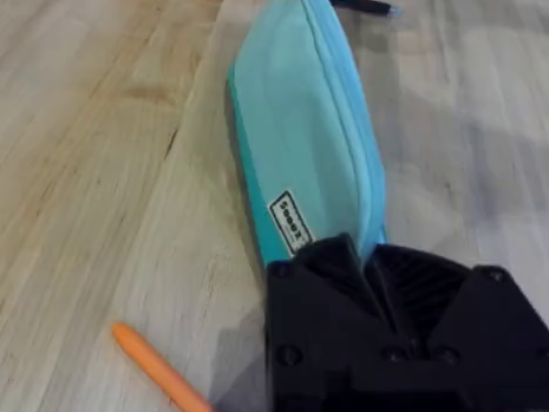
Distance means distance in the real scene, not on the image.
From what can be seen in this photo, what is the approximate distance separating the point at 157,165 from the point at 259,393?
0.157 metres

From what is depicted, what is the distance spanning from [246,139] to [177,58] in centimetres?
13.3

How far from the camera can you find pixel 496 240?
31.9cm

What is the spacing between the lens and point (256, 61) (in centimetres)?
26.5

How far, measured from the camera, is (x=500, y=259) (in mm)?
309

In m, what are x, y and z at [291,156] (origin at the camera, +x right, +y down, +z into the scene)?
(0.009, -0.026, 0.226)

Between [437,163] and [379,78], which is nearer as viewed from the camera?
[437,163]

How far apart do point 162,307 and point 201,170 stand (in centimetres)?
10.0

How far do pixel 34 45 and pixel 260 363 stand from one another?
28.8 centimetres

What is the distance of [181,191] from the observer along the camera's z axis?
281 millimetres

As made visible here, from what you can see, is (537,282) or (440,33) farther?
(440,33)

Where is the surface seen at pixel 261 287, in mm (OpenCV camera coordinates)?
(-8, 49, 256)

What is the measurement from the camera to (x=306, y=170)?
217 millimetres

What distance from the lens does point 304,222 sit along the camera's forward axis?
0.709 ft

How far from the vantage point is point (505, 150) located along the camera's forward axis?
0.379 metres

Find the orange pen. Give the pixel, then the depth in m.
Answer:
(163, 375), 0.210 m

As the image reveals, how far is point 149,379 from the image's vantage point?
214 millimetres

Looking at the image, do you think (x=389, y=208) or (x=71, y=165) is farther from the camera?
(x=389, y=208)
